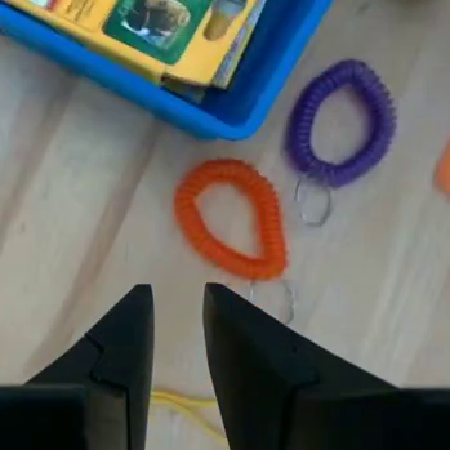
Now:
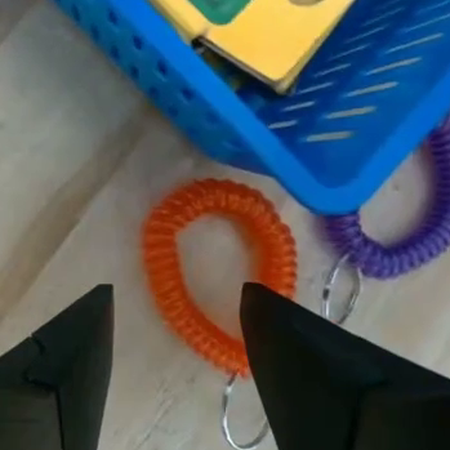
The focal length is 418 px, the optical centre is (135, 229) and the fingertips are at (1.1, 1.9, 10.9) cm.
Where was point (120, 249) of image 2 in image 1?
[161, 213]
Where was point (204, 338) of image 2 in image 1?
[228, 259]
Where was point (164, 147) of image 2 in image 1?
[175, 142]
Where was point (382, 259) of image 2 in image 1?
[335, 175]
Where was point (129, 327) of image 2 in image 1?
[176, 259]
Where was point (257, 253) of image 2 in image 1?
[249, 197]
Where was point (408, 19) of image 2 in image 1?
[287, 20]
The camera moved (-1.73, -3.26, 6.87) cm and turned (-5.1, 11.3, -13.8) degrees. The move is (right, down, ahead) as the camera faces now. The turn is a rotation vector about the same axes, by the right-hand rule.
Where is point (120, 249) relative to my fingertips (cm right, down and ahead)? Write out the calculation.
Match in image 1: (161, 213)
Lens distortion: small
Without the rotation = (161, 213) rotated by (5.1, -11.3, 13.8) degrees = (86, 172)
Shift in y = 172 - 249 = -77 px
Pixels from centre = 172 - 229 = -57 px
Depth = (focal length * move down - pixels from centre * move ahead) / shift = (418 * (-3.26) - (-57) * 6.87) / (-77) = (-1362.68 - (-391.59)) / (-77) = -971.09 / (-77) = 12.6 cm
Right of the camera = (x - centre x) * depth / focal length = (120 - 135) * 12.6 / 418 = -0.5 cm
Down from the camera = (y - centre y) * depth / focal length = (249 - 229) * 12.6 / 418 = 0.6 cm
Offset = (right, down, depth) - fingertips = (-0.5, 0.6, 12.6) - (1.1, 1.9, 10.9) = (-1.6, -1.3, 1.7) cm
Is that point where the fingertips would close? no
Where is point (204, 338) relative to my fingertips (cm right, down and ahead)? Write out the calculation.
Match in image 1: (228, 259)
Lens distortion: small
Without the rotation = (228, 259) rotated by (5.1, -11.3, 13.8) degrees = (139, 233)
Shift in y = 233 - 338 = -105 px
Pixels from centre = 233 - 229 = 4 px
Depth = (focal length * move down - pixels from centre * move ahead) / shift = (418 * (-3.26) - 4 * 6.87) / (-105) = (-1362.68 - 27.48) / (-105) = -1390.16 / (-105) = 13.2 cm
Right of the camera = (x - centre x) * depth / focal length = (204 - 135) * 13.2 / 418 = 2.2 cm
Down from the camera = (y - centre y) * depth / focal length = (338 - 229) * 13.2 / 418 = 3.4 cm
Offset = (right, down, depth) - fingertips = (2.2, 3.4, 13.2) - (1.1, 1.9, 10.9) = (1.1, 1.5, 2.3) cm
Is that point where the fingertips would close? no
